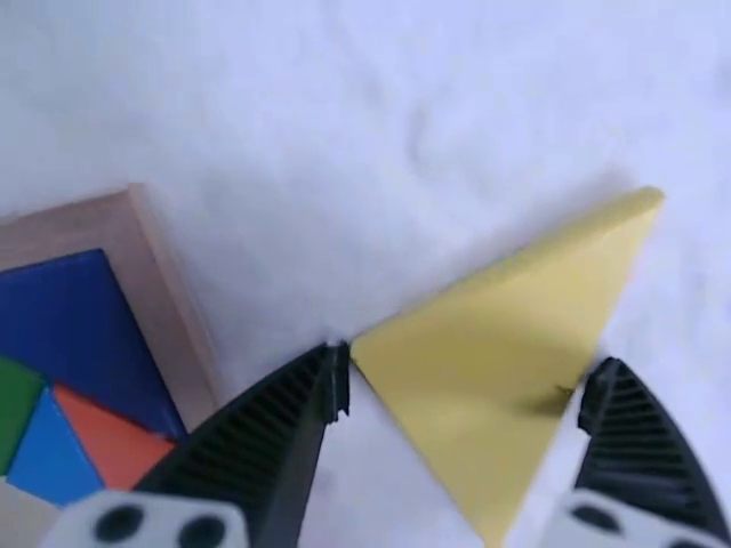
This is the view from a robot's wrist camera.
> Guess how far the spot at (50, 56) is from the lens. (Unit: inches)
3.7
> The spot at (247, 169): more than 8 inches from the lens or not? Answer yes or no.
no
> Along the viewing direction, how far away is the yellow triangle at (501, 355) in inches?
4.2
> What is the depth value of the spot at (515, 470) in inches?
4.7
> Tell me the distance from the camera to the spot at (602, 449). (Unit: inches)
3.5
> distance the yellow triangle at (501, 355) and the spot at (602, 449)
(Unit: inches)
1.0
